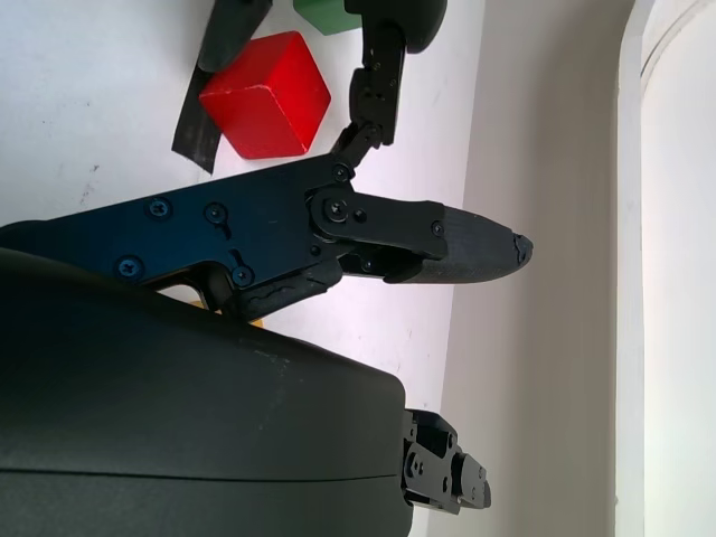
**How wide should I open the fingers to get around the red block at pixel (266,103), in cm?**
6.1 centimetres

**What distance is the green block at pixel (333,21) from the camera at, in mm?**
309 millimetres

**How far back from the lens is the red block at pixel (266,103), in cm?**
21.2 centimetres

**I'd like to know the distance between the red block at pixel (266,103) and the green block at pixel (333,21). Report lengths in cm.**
13.8 centimetres

